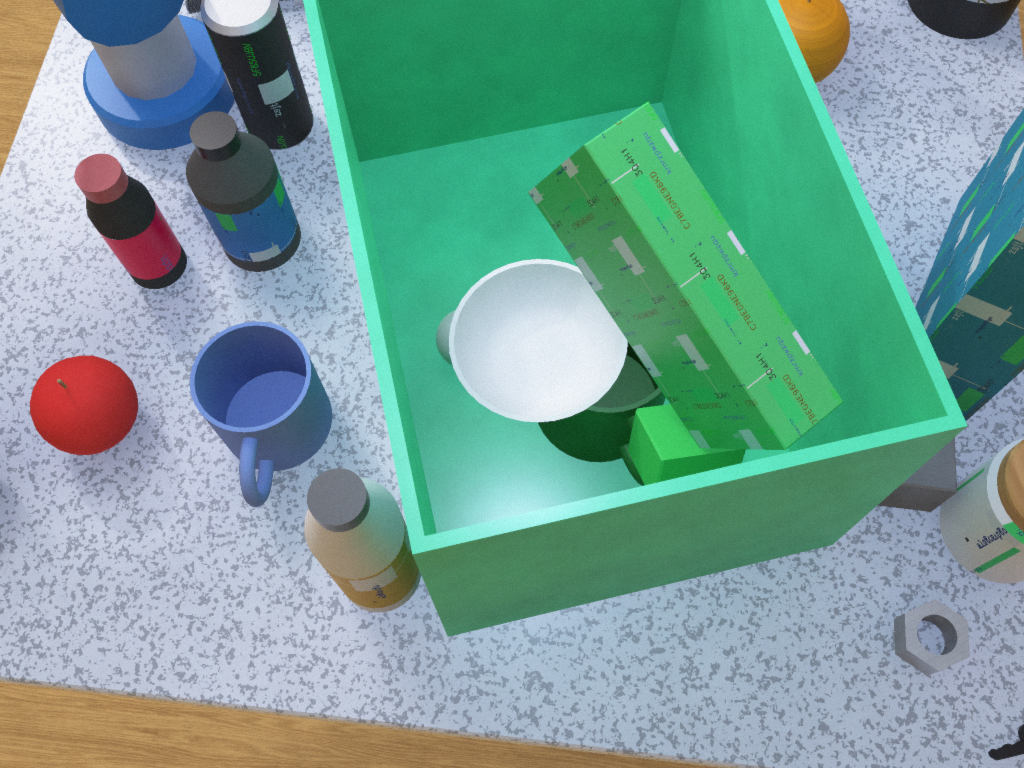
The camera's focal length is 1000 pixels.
Prompt: What's the straight distance from the box at <684, 289> over to the mug at <258, 393>, in cm?
Response: 35.9 cm

Prompt: Kindly provide the distance between the spot at pixel <582, 475> and the can at <260, 69>. Measure in cm.
Response: 36.3 cm

Prompt: Say the depth of the can at <260, 69>. Measure in cm.
Response: 70.5 cm

Prompt: How far away from the viewer does the mug at <258, 393> sit, in cm?
Response: 70.5 cm

Prompt: How far is it from the spot at pixel <299, 19> over to the bowl at <535, 342>, in cm?
Response: 41.4 cm

